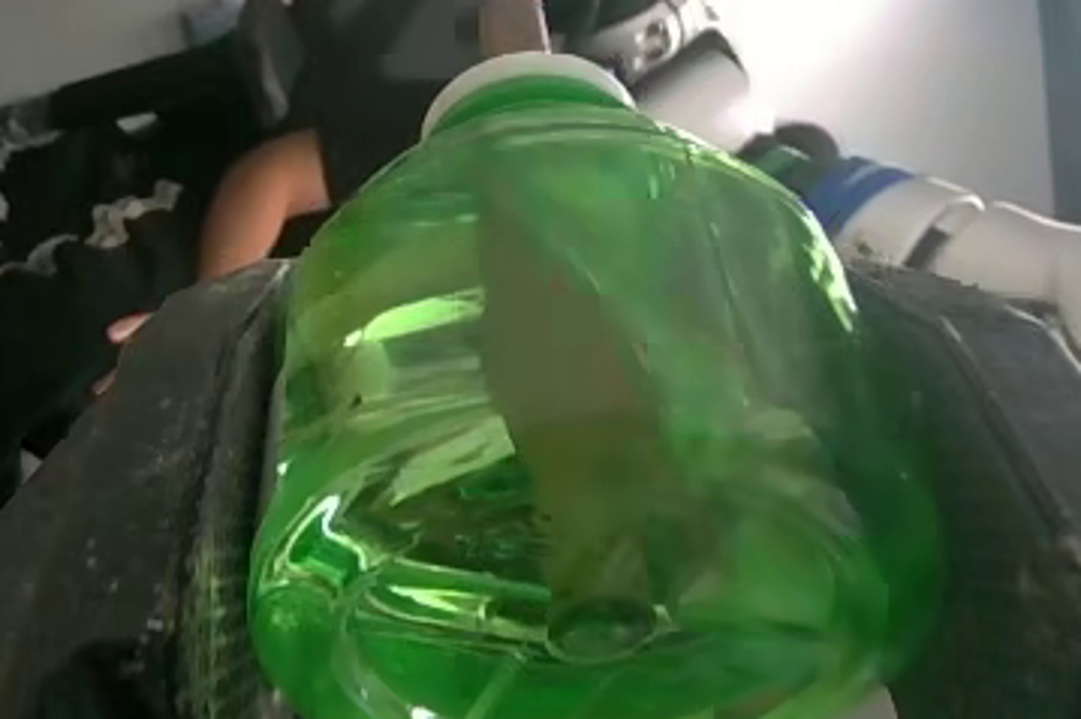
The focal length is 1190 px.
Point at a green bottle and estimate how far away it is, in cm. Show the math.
Pixel: (597, 527)
Endpoints: (287, 386), (916, 476)
Size in the image = sqrt((916 - 287)^2 + (476 - 386)^2) = 635 px
True size ≈ 4.0 cm
Distance from the camera = focal length * true size / size in the image = 1190 * 4.0 / 635 = 7.5 cm
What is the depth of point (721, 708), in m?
0.076
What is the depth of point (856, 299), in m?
0.083
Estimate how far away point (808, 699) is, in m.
0.075
